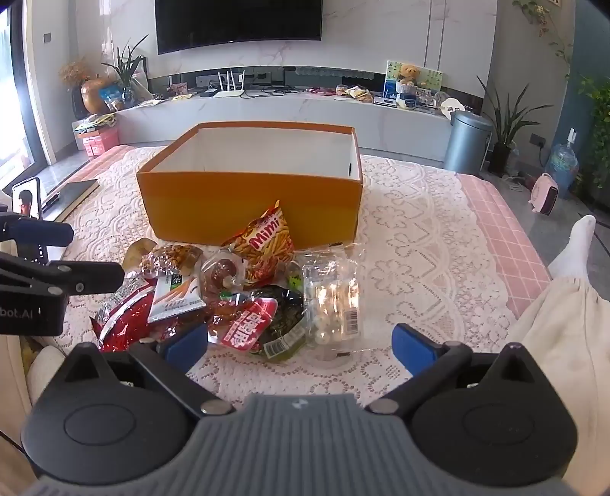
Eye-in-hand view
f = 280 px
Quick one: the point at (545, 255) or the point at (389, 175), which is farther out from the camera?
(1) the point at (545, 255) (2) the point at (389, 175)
(1)
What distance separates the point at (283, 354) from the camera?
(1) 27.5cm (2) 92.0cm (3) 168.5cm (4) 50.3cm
(1)
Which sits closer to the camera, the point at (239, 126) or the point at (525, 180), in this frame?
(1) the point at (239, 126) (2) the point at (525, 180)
(1)
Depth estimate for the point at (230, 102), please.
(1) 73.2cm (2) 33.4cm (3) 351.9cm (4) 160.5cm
(4)
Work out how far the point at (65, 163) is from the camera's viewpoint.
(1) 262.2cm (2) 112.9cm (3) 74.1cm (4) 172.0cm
(4)
